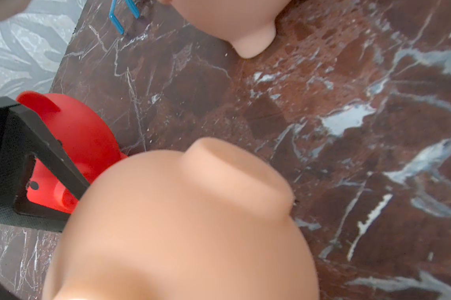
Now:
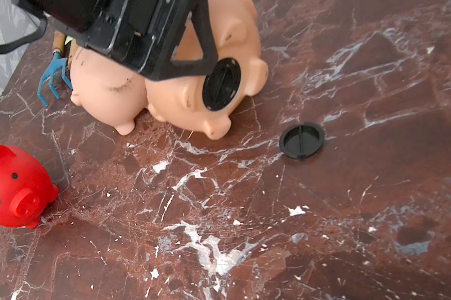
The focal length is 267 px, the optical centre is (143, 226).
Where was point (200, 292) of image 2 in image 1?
out of view
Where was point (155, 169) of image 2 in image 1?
[330, 126]
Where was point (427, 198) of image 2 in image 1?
out of view
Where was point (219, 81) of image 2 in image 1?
out of view
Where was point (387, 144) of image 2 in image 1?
out of view
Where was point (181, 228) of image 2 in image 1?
[425, 296]
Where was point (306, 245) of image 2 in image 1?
out of view
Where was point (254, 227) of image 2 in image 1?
out of view
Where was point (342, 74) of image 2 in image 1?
out of view
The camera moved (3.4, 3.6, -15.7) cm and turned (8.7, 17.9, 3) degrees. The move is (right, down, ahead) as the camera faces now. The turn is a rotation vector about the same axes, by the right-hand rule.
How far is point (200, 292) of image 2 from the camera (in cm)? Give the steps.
Match in image 1: out of view, so can't triangulate
Depth ≈ 25.0 cm
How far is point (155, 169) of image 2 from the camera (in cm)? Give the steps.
Match in image 1: (330, 126)
Lens distortion: small, but non-square pixels can throw off triangulation
Depth ≈ 33.0 cm
